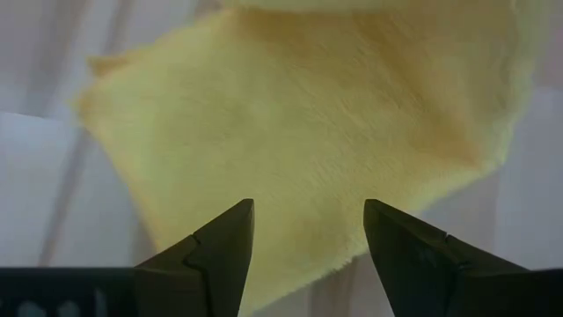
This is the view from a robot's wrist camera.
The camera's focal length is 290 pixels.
* **pixel (393,63) camera distance (cm):** 14.9
* **pixel (537,81) depth (cm):** 15.5
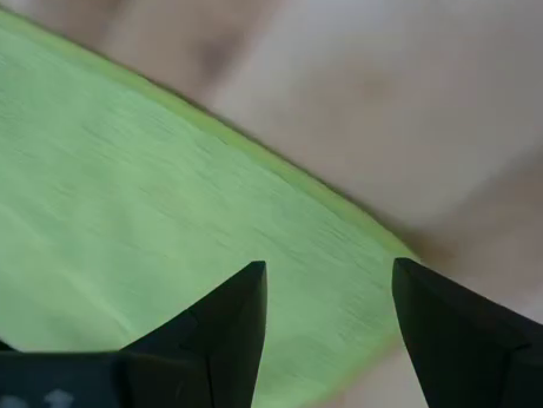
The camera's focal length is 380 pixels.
* **pixel (458,341) camera distance (cm):** 6.9
* **pixel (333,222) depth (cm):** 15.0
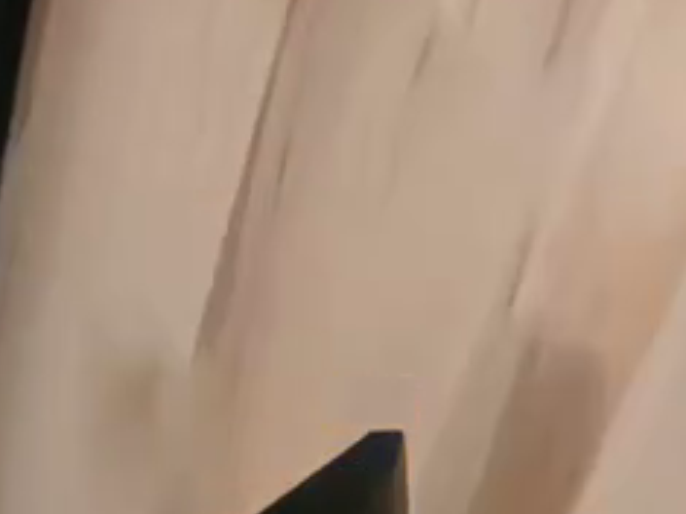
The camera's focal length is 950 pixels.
* **pixel (427,497) camera distance (cm):** 26.9
* **pixel (453,124) depth (cm):** 24.8
